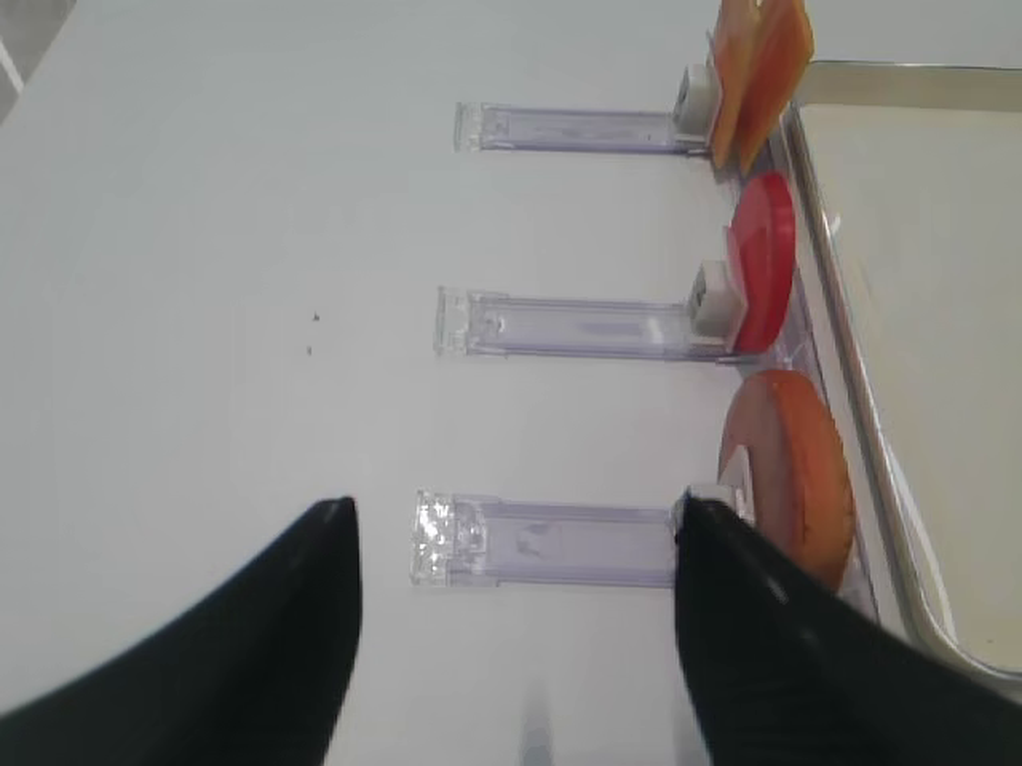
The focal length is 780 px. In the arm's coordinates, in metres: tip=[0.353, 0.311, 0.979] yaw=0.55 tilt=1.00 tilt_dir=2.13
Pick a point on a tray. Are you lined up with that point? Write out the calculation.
Tray: pixel (899, 155)
Going straight down, the gripper lands at: (522, 758)
Error right in the image ≈ 0.231 m
Error up in the image ≈ 0.321 m
Image right, in the arm's axes = (cos(yaw), sin(yaw)) = (cos(0.55), sin(0.55)) = (0.853, 0.523)
Image up, in the arm's axes = (-sin(yaw), cos(yaw)) = (-0.523, 0.853)
Move = error right * image right + error up * image up = 0.231 * (0.853, 0.523) + 0.321 * (-0.523, 0.853) = (0.029, 0.395) m
New position = tip + move = (0.353, 0.311) + (0.029, 0.395) = (0.382, 0.706) m
Length of the move = sqrt(0.029^2 + 0.395^2) = 0.396 m
Lined up (within 0.02 m)? 0.396 >= 0.02, so no
